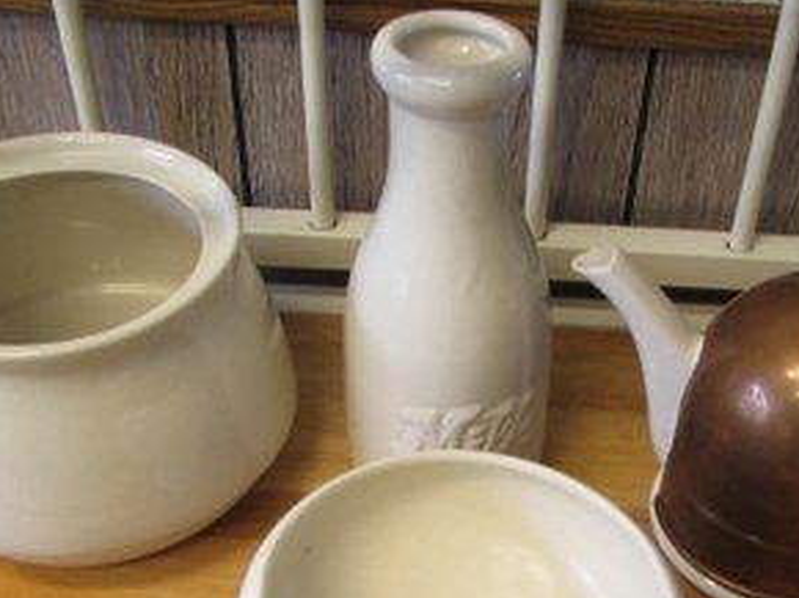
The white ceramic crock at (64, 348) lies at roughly 0.624 m from the camera.
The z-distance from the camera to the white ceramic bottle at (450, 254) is 0.668 m.
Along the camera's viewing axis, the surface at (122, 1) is 0.769 m out.
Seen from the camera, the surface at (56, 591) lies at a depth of 0.718 m.
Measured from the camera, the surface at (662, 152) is 0.846 m away.
